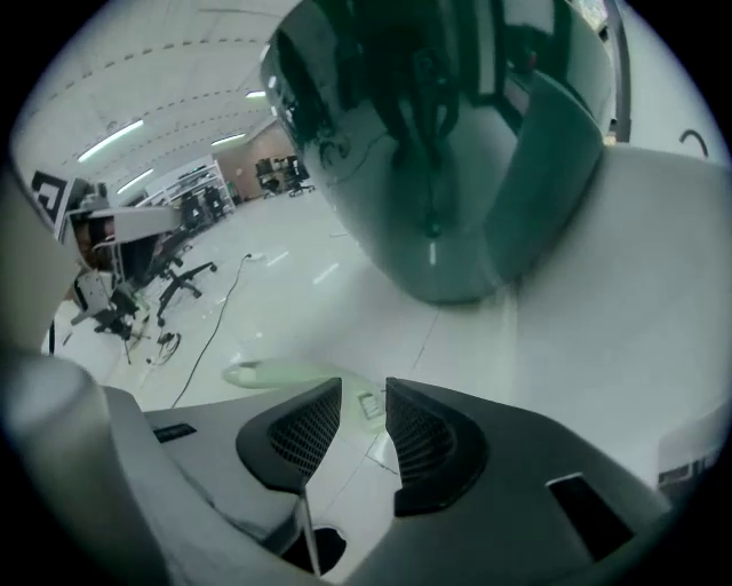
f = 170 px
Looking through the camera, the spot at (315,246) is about 136.8 cm away.
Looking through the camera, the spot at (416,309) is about 70.8 cm away.
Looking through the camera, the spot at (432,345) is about 57.8 cm away.
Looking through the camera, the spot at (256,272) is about 124.9 cm away.
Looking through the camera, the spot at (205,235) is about 372.3 cm away.
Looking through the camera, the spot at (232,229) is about 296.2 cm away.
